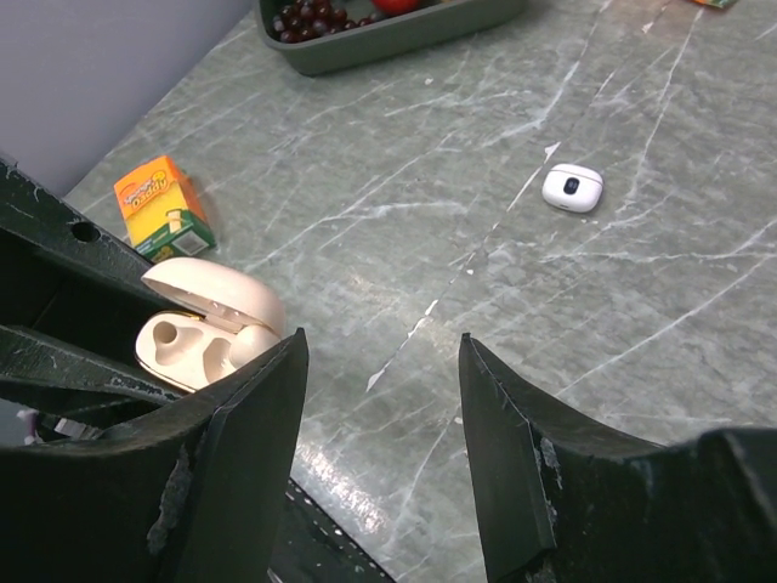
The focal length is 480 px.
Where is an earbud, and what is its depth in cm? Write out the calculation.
Pixel: (255, 340)
Edges: (230, 355), (269, 330)
Apparent span = √((269 - 230)² + (355 - 330)²) = 46 px
Physical span ≈ 1.4 cm
Depth = focal length × physical span / apparent span = 480 × 1.4 / 46 = 14.6 cm
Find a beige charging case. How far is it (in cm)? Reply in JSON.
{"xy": [214, 298], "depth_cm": 14.7}
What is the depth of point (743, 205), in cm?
43.8
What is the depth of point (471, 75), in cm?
56.3
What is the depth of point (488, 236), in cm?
48.0
